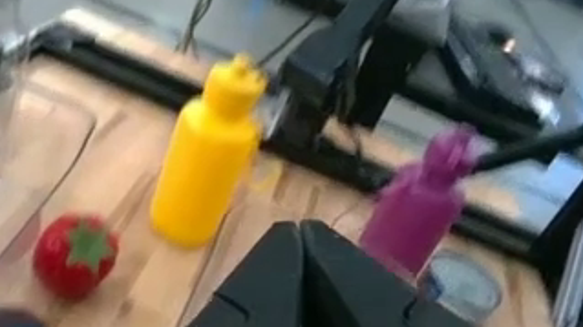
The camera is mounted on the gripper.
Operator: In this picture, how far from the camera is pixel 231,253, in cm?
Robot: 60.8
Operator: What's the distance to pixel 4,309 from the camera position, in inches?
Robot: 15.7
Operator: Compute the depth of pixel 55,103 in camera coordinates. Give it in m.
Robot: 0.693
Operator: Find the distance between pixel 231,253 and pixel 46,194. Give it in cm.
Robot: 19.3
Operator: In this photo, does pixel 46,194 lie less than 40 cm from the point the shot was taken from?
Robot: no
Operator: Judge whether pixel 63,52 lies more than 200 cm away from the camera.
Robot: no
